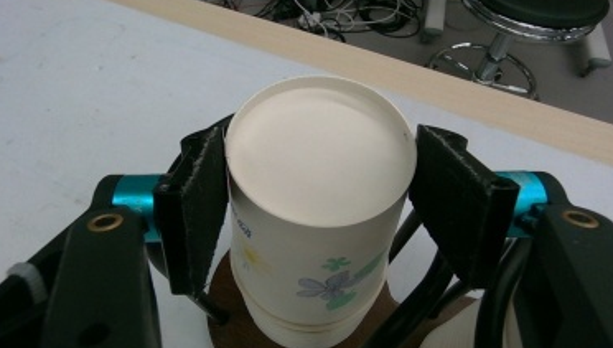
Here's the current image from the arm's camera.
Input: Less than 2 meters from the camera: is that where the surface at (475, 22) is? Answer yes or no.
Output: yes
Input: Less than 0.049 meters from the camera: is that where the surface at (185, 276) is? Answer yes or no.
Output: no
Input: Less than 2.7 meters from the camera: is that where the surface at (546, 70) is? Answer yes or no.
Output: yes
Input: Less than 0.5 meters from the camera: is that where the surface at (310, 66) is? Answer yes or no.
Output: yes
